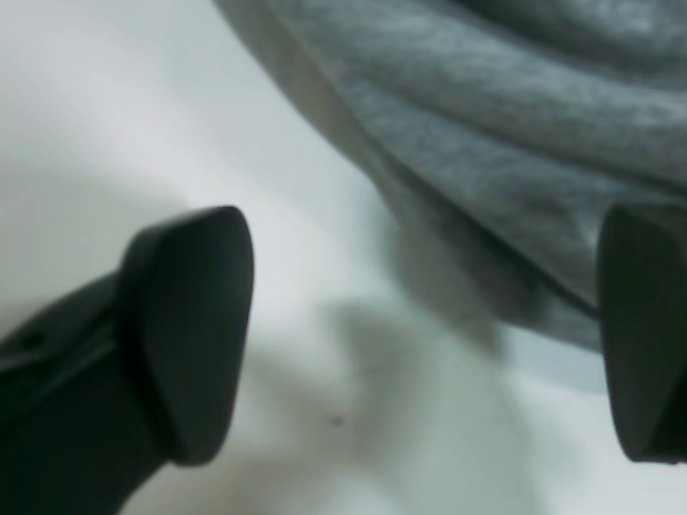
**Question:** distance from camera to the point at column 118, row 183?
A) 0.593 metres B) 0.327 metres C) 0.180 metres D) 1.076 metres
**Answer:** C

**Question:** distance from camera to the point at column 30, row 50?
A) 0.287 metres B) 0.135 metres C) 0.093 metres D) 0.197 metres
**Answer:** D

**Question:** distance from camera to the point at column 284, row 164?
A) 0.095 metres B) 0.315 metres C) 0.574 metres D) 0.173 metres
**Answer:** D

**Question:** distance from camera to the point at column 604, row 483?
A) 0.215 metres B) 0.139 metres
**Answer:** B

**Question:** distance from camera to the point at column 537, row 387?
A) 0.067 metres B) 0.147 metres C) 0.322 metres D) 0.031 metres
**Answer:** B

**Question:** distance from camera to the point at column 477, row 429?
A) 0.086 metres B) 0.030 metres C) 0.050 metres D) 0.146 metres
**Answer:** D

